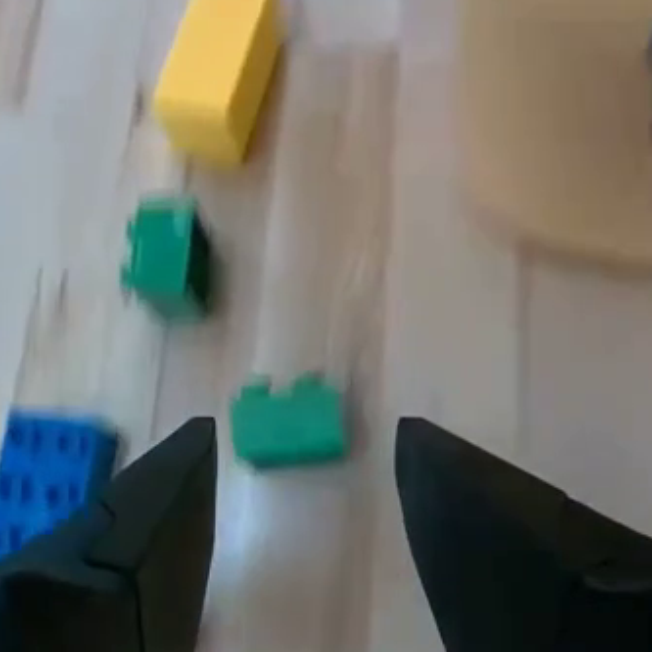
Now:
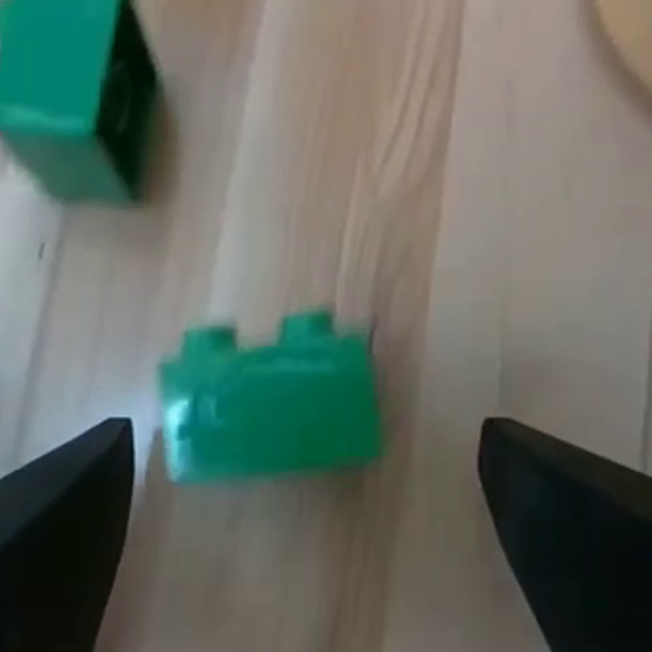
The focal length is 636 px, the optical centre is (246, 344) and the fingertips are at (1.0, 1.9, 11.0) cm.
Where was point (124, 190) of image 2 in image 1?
[199, 310]
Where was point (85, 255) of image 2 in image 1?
[179, 350]
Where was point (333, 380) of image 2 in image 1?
[322, 412]
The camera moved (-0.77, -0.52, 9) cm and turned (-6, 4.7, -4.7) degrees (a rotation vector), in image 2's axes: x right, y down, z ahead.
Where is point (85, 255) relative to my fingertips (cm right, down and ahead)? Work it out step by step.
Same point in image 1: (179, 350)
Lens distortion: small
Corrected for the turn = (179, 350) rotated by (6, -4.7, 4.7) degrees = (128, 275)
Shift in x = 128 - 85 = 43 px
Pixels from centre = 128 - 246 = -118 px
Depth = (focal length * move right - pixels from centre * move ahead) / shift = (636 * (-0.77) - (-118) * 9) / 43 = (-489.72 - (-1062)) / 43 = 572.28 / 43 = 13.3 cm
Right of the camera = (x - centre x) * depth / focal length = (85 - 246) * 13.3 / 636 = -3.4 cm
Down from the camera = (y - centre y) * depth / focal length = (255 - 344) * 13.3 / 636 = -1.9 cm
From the fingertips = (right, down, depth) - fingertips = (-3.4, -1.9, 13.3) - (1.0, 1.9, 11.0) = (-4.4, -3.8, 2.3) cm
If I closed now, would that point be between the fingertips? no
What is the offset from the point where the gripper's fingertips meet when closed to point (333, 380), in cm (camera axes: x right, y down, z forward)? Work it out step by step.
Same point in image 1: (322, 412)
Lens distortion: small
Corrected for the turn = (322, 412) rotated by (6, -4.7, 4.7) degrees = (266, 349)
Shift in x = 266 - 333 = -67 px
Pixels from centre = 266 - 246 = 20 px
Depth = (focal length * move right - pixels from centre * move ahead) / shift = (636 * (-0.77) - 20 * 9) / (-67) = (-489.72 - 180) / (-67) = -669.72 / (-67) = 10.0 cm
Right of the camera = (x - centre x) * depth / focal length = (333 - 246) * 10.0 / 636 = 1.4 cm
Down from the camera = (y - centre y) * depth / focal length = (380 - 344) * 10.0 / 636 = 0.6 cm
From the fingertips = (right, down, depth) - fingertips = (1.4, 0.6, 10.0) - (1.0, 1.9, 11.0) = (0.4, -1.3, -1.0) cm
If I closed now, would that point be between the fingertips? maybe
